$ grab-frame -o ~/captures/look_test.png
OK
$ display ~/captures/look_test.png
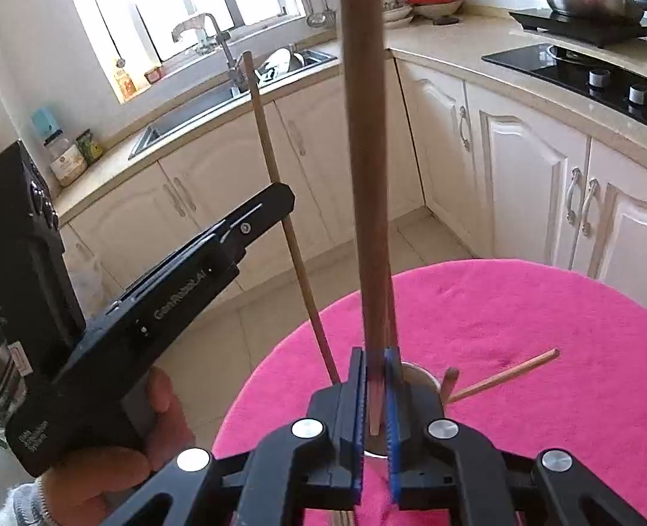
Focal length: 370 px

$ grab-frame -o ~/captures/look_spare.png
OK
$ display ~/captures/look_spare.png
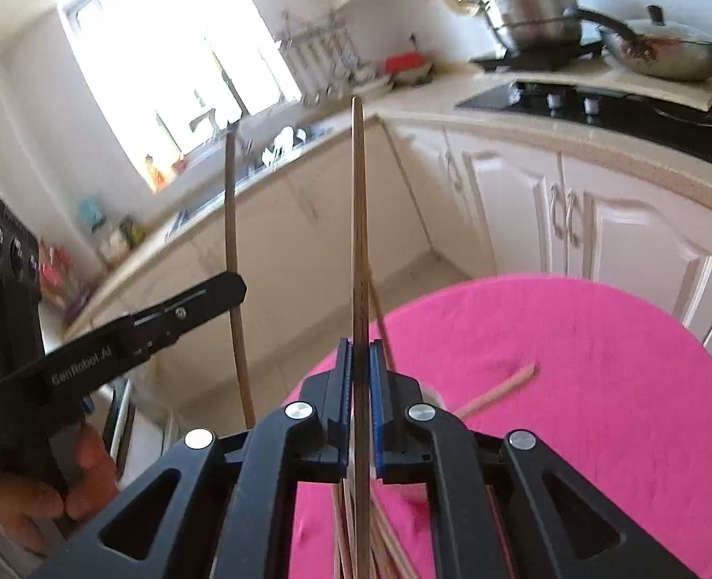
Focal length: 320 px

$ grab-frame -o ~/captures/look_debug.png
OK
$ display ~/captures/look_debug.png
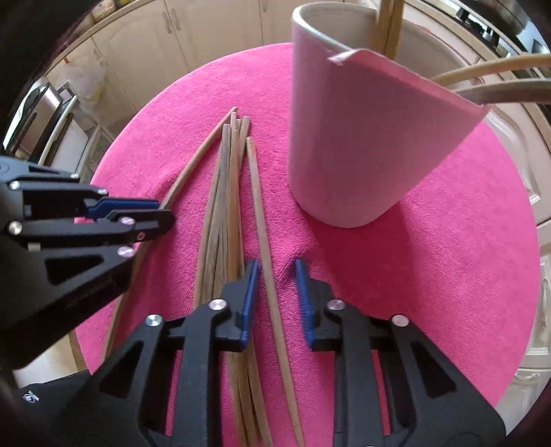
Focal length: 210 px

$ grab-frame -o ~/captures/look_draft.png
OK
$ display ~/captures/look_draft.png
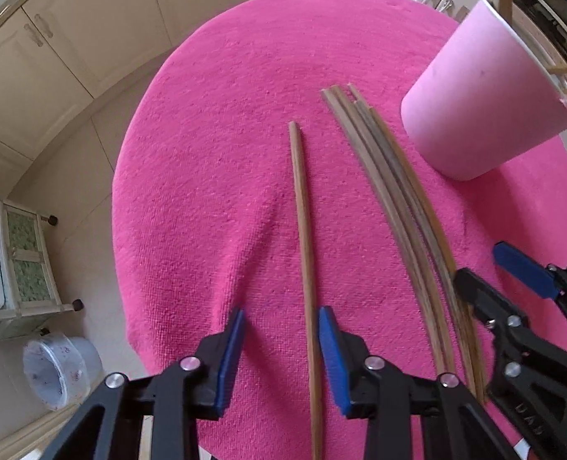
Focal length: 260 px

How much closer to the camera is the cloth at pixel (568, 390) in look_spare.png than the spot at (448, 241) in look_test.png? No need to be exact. 44 in.
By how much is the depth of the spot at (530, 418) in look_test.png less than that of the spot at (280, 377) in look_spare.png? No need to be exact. 43 in.
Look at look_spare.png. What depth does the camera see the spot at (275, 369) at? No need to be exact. Around 56 in.
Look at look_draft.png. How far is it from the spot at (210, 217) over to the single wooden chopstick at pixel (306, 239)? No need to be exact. Around 2 in.
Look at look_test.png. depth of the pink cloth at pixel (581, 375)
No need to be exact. Around 11 in.
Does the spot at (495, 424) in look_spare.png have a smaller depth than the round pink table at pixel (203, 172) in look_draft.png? No.
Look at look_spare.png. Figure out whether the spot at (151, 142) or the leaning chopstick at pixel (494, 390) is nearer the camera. The leaning chopstick at pixel (494, 390).
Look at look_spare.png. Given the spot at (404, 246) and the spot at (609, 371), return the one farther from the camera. The spot at (404, 246).
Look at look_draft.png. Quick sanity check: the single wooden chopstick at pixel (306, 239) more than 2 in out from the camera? Yes.
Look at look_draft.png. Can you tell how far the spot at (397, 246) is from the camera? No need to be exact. Around 5 in.
